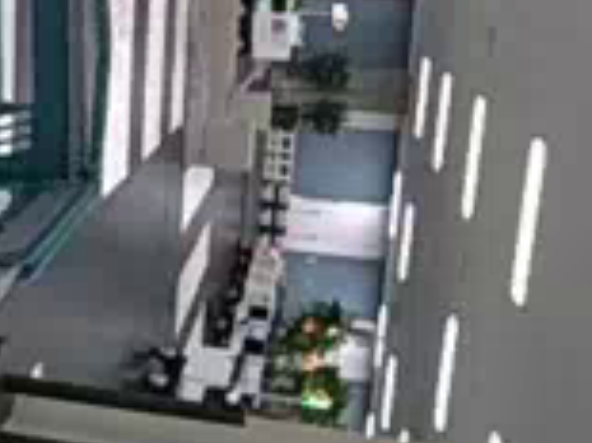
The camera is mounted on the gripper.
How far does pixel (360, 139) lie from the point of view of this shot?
Approximately 13.44 metres.
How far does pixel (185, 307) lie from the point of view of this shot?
Approximately 7.82 metres.
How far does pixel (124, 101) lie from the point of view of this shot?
Approximately 4.38 metres.
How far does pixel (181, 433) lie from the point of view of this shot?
Approximately 3.13 metres.
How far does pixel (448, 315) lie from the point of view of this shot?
Approximately 9.34 metres.
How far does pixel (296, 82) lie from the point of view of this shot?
Approximately 13.30 metres.
